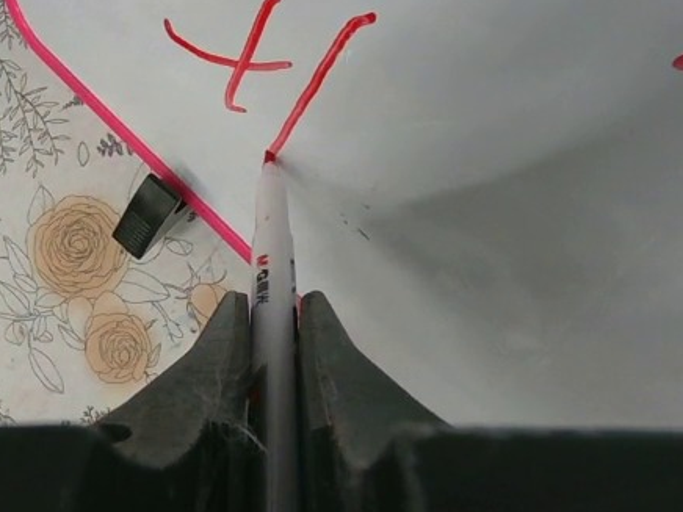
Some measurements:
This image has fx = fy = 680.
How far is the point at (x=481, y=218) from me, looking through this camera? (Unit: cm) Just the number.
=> 16.4
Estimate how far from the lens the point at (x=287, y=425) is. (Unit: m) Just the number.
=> 0.104
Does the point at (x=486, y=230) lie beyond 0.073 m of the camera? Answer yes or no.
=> yes
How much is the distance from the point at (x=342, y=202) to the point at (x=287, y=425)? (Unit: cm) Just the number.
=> 9.2
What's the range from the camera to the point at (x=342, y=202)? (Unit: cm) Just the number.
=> 18.7
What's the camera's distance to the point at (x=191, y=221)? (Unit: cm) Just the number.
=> 24.8
